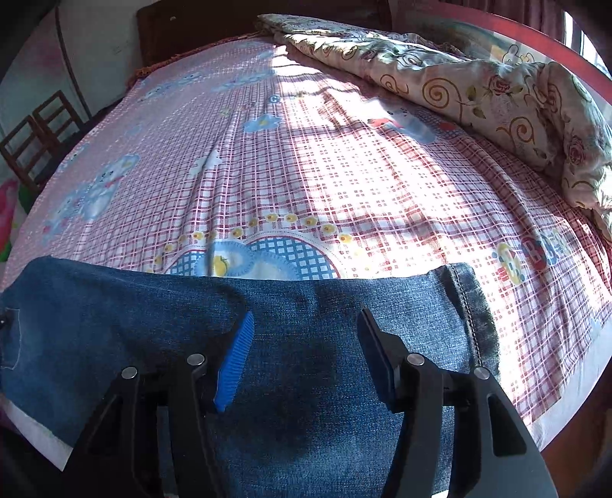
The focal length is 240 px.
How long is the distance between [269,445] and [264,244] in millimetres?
144

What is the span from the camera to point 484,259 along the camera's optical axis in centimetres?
16.0

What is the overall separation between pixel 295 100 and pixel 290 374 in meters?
0.410

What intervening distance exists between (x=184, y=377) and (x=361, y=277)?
0.436 ft

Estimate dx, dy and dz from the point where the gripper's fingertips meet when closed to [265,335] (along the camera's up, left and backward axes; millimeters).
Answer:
(-11, 26, -6)

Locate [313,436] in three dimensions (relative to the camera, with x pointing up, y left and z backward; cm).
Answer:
(-9.3, -0.4, -9.7)

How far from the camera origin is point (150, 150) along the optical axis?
1.028 ft

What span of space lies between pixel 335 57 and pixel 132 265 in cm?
60.8

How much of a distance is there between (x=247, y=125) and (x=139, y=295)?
0.277 metres

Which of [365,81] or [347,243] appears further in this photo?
[365,81]

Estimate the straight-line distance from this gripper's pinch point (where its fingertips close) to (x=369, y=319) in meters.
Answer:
0.040

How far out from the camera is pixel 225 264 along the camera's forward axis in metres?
0.180

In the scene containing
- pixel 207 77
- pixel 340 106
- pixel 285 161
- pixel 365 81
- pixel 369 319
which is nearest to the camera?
pixel 369 319

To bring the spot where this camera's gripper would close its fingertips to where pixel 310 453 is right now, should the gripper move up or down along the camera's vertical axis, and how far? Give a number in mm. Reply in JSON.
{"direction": "down", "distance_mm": 66}

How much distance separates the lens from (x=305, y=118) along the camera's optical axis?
30.6 centimetres

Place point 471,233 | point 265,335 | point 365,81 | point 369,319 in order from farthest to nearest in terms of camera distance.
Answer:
point 365,81, point 471,233, point 265,335, point 369,319

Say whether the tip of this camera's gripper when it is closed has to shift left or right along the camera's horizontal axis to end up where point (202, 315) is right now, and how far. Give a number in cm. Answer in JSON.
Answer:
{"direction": "left", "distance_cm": 7.1}

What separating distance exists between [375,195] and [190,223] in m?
0.175

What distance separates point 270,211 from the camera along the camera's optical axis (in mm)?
203

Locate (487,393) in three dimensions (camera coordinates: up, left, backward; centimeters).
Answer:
(-4.4, -5.7, -4.9)

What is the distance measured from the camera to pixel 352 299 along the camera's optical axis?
0.476 ft

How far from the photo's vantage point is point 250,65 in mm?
583

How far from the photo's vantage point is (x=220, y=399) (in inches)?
2.46

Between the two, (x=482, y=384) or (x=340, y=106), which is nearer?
(x=482, y=384)

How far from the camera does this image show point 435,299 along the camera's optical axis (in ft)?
0.440

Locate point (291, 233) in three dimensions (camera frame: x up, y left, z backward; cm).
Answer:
(1.8, 1.2, -19.1)

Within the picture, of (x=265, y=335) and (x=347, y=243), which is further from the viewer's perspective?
(x=347, y=243)
